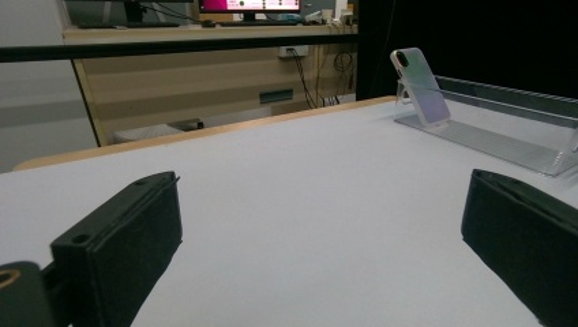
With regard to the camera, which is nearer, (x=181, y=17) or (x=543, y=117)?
(x=543, y=117)

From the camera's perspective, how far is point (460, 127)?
0.433 m

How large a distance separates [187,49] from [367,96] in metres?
0.975

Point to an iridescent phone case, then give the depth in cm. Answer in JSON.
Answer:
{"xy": [421, 85], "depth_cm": 50.6}

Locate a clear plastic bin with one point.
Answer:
[537, 160]

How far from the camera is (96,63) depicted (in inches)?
47.94

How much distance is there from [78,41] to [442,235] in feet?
4.609

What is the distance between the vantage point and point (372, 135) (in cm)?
47.4

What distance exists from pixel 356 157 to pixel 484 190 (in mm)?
319

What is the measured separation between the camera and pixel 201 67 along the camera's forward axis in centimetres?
142.9

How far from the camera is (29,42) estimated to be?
106.3 centimetres

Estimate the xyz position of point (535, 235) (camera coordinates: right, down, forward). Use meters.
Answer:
(0.059, 0.017, 0.071)

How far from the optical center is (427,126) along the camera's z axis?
477 mm

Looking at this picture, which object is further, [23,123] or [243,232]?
[23,123]

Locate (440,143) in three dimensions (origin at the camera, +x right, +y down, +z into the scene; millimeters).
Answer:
(228, -30, 445)

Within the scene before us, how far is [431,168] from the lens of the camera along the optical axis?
0.372 meters

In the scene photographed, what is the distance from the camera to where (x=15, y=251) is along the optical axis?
243 mm

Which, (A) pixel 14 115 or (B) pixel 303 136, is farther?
(A) pixel 14 115

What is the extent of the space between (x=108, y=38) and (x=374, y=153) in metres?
1.237
